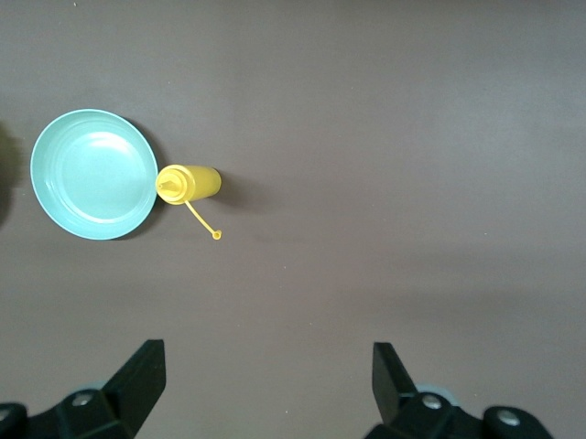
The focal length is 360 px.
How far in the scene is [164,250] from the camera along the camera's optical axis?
0.578 m

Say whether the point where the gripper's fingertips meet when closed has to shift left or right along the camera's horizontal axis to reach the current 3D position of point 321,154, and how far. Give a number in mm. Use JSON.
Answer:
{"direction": "right", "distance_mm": 52}

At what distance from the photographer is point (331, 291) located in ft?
1.897

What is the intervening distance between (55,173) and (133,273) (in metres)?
0.198

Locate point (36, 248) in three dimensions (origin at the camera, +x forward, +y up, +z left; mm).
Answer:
(585, -45, 432)

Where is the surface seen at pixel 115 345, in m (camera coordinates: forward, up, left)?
(0.608, -0.215, 0.310)

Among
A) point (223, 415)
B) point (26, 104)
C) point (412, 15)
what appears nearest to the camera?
point (412, 15)

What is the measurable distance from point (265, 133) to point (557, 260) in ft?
1.649

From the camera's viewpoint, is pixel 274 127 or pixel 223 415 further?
pixel 223 415

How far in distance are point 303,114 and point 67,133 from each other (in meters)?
0.366

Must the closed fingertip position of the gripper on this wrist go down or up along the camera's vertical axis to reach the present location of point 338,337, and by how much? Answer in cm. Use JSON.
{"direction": "down", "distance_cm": 13.6}

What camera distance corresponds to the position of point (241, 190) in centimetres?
55.8

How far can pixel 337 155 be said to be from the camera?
54.4cm

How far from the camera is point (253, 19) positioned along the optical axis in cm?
51.9

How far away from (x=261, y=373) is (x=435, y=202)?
0.406 meters

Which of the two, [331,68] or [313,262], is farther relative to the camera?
[313,262]

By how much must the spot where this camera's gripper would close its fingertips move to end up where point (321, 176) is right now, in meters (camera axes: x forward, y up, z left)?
(0.386, 0.128, -0.052)

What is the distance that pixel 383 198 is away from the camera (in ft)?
1.812

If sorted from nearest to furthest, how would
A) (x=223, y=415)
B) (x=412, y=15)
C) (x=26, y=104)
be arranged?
(x=412, y=15), (x=26, y=104), (x=223, y=415)

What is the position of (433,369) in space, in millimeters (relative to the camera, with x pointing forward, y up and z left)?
(595, -252, -234)

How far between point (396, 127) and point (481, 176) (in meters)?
0.153

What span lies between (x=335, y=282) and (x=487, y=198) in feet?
0.890

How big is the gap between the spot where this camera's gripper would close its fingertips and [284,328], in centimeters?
44.5

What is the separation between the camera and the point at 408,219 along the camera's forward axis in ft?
1.825

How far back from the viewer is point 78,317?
602 mm

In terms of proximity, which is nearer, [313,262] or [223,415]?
[313,262]

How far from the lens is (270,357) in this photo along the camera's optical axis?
1.973ft
